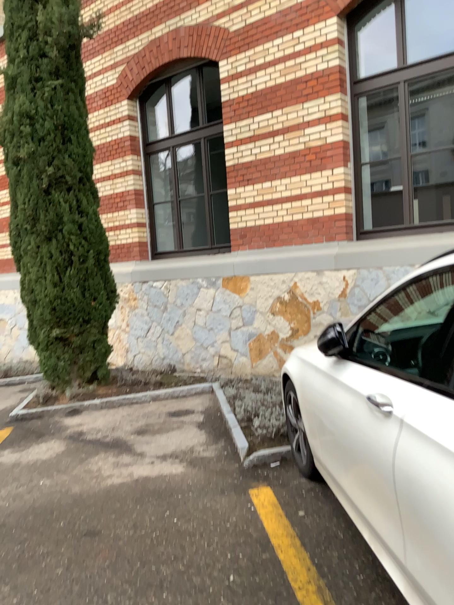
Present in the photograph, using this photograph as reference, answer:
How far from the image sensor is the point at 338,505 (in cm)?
287

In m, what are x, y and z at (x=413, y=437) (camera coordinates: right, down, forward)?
(0.57, 0.43, 1.52)

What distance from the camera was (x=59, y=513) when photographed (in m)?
3.21

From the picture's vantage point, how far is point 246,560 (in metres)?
2.51

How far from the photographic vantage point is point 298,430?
3246 mm

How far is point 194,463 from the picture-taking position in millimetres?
3838

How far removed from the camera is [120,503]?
10.7 ft

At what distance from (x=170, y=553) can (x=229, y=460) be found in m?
1.23

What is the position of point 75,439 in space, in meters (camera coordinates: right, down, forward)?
(-1.39, 1.33, 4.63)

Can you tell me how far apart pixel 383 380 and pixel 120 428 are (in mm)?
3524

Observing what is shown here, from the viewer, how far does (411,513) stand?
4.98ft

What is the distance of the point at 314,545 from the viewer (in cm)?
256

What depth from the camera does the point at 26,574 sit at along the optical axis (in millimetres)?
2559

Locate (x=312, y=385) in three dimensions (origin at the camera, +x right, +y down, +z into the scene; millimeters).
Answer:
(477, 496, 2779)

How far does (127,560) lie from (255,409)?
1.96 m
